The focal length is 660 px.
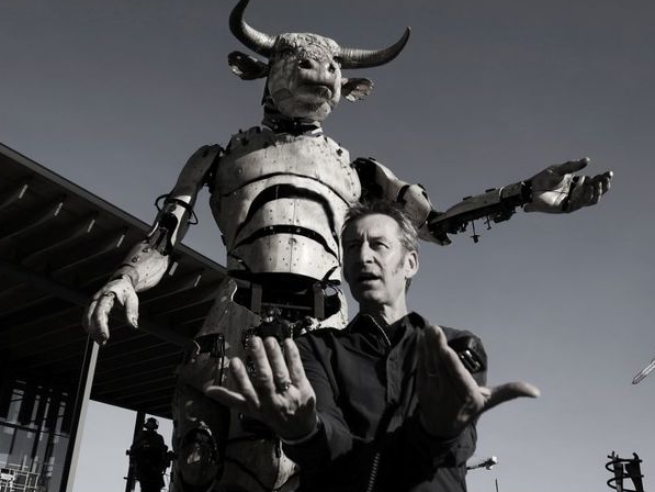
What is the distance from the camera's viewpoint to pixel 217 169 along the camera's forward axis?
12.5 ft

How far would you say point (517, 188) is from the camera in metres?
3.68

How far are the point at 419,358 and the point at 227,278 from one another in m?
2.17

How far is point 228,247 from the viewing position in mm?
3471

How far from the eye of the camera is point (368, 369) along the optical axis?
1.55 m

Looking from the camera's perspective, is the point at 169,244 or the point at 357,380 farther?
the point at 169,244

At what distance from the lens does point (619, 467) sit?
8.40m

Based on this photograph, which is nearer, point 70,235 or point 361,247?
point 361,247

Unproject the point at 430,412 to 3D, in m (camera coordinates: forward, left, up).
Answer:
(1.29, -0.20, -0.33)

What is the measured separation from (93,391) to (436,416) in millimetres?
15538

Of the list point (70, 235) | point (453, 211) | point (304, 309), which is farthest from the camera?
point (70, 235)

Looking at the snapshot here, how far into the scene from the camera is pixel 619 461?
27.5ft

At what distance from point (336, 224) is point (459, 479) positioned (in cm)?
210

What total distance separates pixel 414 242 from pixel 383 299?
25 centimetres

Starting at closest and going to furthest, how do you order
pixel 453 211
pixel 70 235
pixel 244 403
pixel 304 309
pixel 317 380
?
pixel 244 403, pixel 317 380, pixel 304 309, pixel 453 211, pixel 70 235

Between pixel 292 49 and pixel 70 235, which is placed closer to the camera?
pixel 292 49

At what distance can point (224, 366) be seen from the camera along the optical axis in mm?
2990

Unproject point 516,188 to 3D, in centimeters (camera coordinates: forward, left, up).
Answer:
(368, -105, 32)

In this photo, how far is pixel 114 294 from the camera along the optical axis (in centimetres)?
303

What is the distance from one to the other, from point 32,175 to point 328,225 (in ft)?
19.0

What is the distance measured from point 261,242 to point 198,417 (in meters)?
0.88

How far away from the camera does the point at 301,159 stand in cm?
358

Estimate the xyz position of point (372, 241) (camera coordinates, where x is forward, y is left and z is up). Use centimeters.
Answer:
(179, -12, 1)
